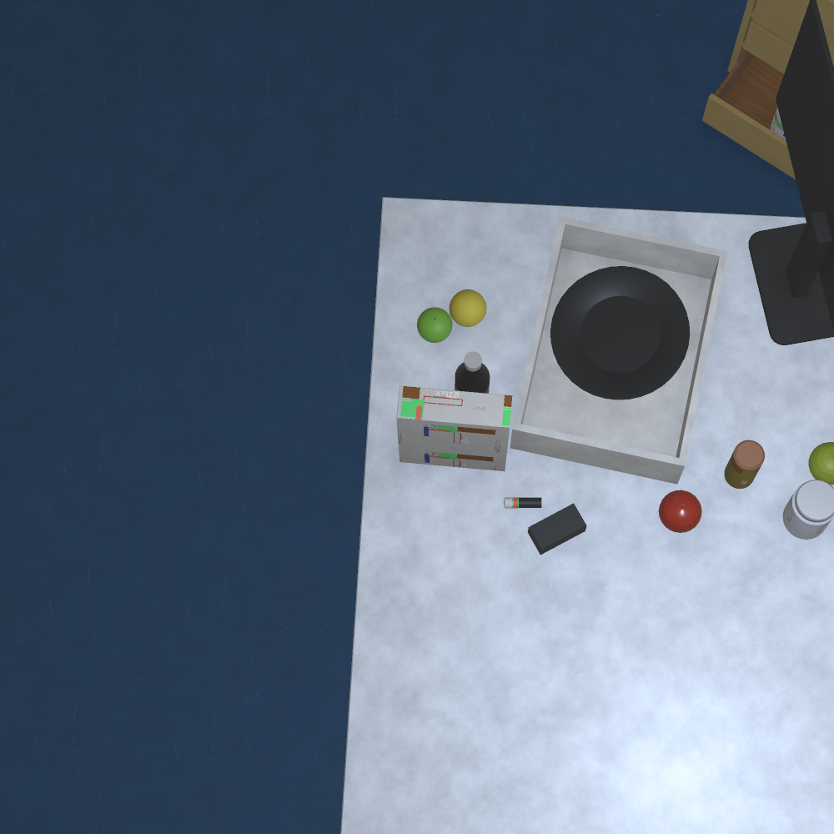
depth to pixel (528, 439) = 12.0 feet
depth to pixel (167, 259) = 15.4 feet
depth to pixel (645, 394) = 12.0 feet
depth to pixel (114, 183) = 15.6 feet
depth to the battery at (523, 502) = 12.1 feet
